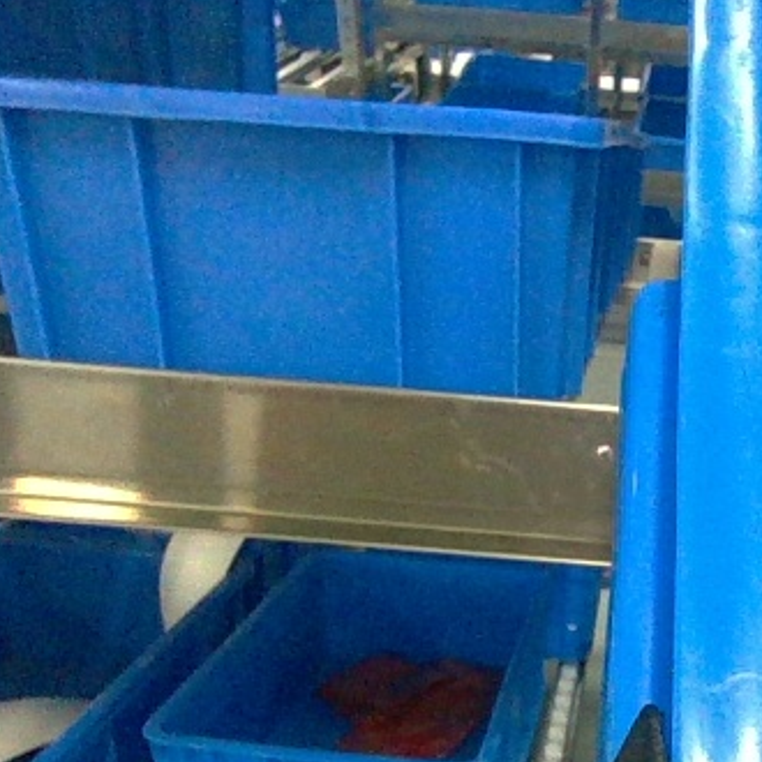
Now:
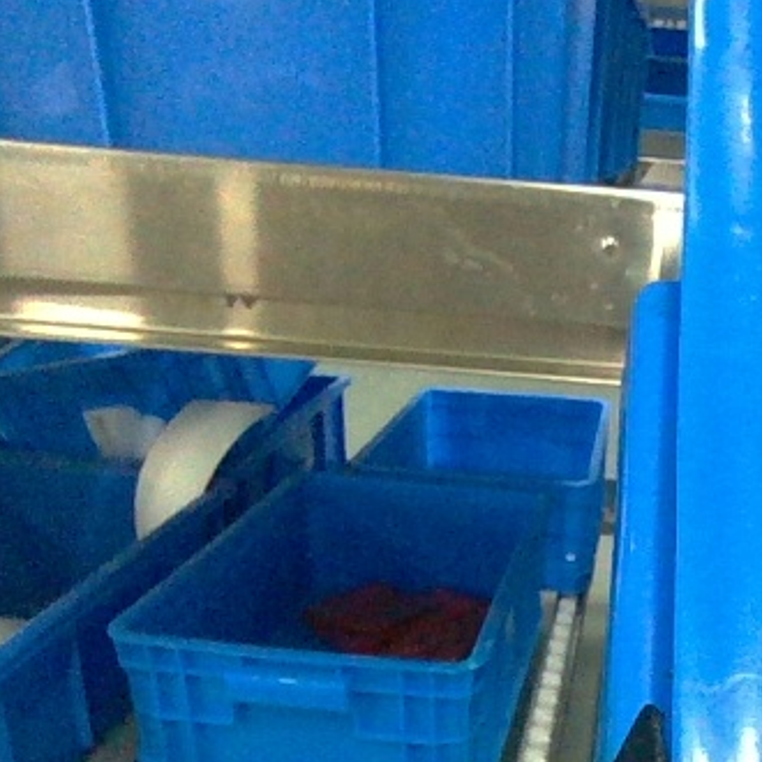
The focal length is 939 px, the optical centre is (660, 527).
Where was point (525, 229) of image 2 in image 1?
[530, 436]
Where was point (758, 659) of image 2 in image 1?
moved
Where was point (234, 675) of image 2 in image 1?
out of view
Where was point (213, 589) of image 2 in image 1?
[236, 678]
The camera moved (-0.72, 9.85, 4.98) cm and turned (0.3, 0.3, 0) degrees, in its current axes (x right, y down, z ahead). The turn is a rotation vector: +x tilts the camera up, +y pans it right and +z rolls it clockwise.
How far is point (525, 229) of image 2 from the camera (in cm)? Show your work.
Same point in image 1: (530, 436)
Lens distortion: small
Corrected for the turn = (530, 436) rotated by (-0.3, -0.3, 0) degrees = (525, 441)
Shift in y = 441 - 229 = 212 px
Pixels from centre = 441 - 527 = -86 px
Depth = (focal length × move down - pixels from centre × move ahead) / shift = (939 × 9.85 - (-86) × 4.98) / 212 = (9249.15 - (-428.28)) / 212 = 9677.43 / 212 = 45.6 cm
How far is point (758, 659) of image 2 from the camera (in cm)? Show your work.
Same point in image 1: it moved, so can't triangulate
Depth by eye ≈ 9.2 cm
